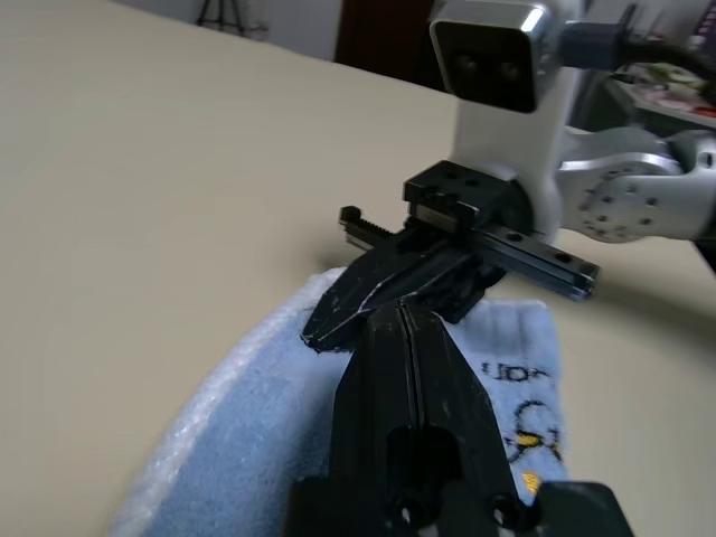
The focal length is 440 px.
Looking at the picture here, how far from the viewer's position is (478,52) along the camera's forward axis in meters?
0.173

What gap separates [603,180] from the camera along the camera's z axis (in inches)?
8.76

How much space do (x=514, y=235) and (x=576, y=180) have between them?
66 millimetres

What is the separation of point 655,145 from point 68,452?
11.22 inches

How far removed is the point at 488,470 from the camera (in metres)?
0.069

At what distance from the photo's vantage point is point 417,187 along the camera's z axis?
0.198 metres

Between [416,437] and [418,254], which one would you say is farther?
[418,254]

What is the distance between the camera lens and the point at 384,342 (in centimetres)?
9.9

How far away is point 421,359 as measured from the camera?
9.3cm

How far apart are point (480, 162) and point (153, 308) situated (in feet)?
0.555

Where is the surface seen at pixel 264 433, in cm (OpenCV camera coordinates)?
(-3.0, 5.2, 14.2)

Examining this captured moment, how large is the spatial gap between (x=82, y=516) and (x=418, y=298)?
13.7 cm

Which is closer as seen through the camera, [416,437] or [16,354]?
[416,437]

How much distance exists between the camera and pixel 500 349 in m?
0.203

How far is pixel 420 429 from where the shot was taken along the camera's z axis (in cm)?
7.8

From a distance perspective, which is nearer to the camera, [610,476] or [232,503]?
[232,503]

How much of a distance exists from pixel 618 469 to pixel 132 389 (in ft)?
0.682

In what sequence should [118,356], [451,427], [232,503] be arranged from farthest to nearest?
1. [118,356]
2. [232,503]
3. [451,427]

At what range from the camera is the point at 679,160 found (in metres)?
0.218

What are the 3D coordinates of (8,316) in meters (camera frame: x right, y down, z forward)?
(-0.147, 0.019, 0.184)

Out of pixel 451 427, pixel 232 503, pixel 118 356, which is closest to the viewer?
pixel 451 427

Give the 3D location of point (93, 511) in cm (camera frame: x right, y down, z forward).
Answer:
(-8.3, 7.5, 13.7)

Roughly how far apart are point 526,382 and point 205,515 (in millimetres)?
135
